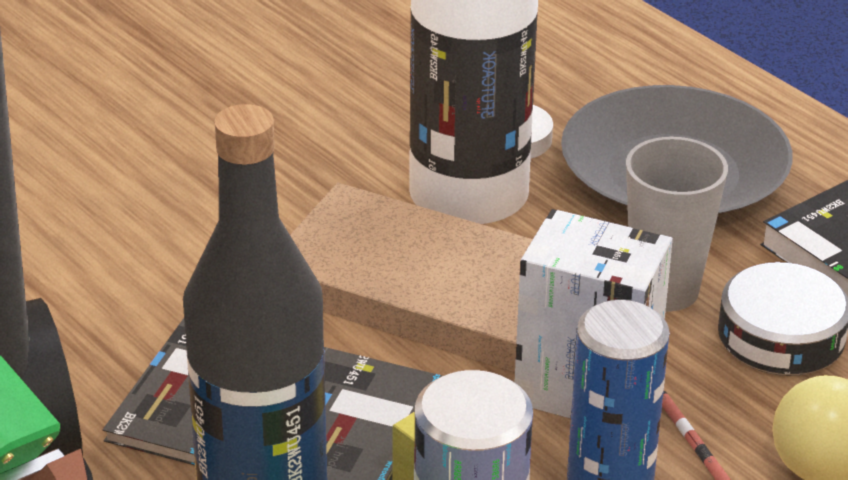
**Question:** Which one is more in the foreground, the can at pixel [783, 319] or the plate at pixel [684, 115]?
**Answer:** The can

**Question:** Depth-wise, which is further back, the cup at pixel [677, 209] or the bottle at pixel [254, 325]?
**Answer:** The cup

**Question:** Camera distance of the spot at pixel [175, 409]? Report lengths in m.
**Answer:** 1.34m

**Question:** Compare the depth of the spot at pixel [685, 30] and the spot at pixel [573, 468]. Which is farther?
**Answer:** The spot at pixel [685, 30]

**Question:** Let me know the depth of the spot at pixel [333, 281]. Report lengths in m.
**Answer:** 1.42m

